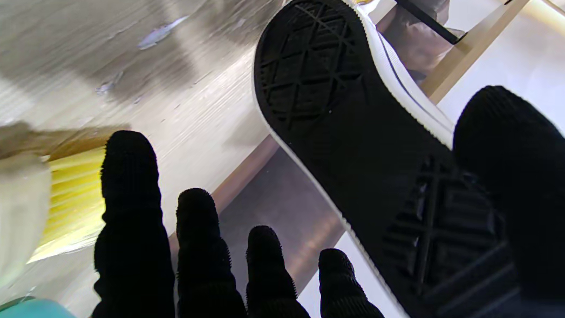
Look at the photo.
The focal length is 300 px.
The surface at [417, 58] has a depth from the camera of 659 mm.
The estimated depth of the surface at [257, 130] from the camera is 461 mm.
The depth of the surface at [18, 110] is 108 mm.
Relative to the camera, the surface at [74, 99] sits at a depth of 128 mm.
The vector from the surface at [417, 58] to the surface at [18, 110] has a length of 708 mm.
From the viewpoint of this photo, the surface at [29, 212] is 110 mm away.
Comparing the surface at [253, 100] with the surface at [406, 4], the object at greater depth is the surface at [406, 4].
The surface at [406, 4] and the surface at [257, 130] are 352 mm apart.
